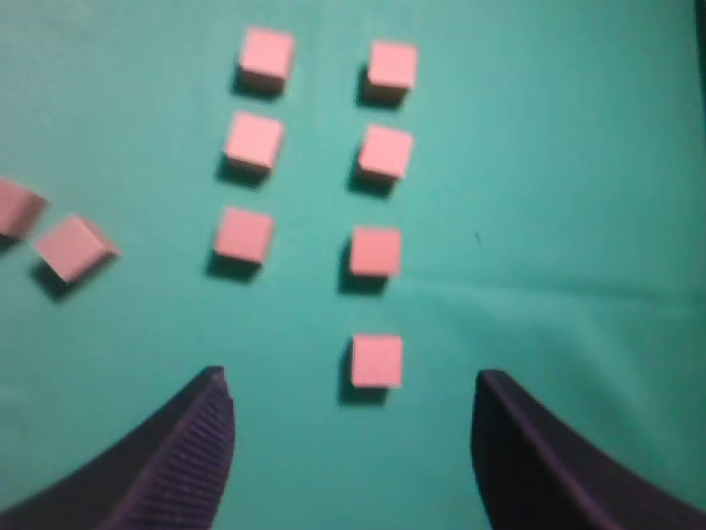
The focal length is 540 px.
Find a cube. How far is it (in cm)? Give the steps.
Position in the image: (74, 247)
Opposite edges: (58, 225), (93, 269)
Span in pixels = sqrt((93 - 58)**2 + (269 - 225)**2) = 56 px
Physical span ~ 3.3 cm
Depth = focal length * physical span / span in pixels = 540 * 3.3 / 56 = 31.8 cm
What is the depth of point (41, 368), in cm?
33.6
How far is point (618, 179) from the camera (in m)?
0.405
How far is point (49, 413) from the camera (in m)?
0.333
